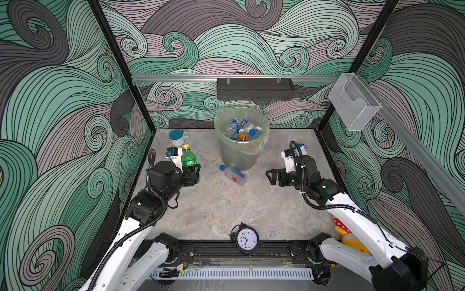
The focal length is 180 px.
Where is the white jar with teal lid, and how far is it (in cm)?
(177, 137), 109.5 cm
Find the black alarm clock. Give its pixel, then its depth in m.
(247, 239), 0.763 m
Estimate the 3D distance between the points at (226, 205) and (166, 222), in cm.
29.5
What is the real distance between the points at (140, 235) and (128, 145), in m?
0.69
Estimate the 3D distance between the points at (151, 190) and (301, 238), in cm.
69.8
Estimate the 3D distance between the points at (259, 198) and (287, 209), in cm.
14.2
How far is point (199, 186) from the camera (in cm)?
95.9
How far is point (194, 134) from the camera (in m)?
1.22
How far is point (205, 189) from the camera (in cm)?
95.0
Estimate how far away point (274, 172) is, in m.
0.69
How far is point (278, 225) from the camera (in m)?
0.83
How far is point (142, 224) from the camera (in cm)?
43.8
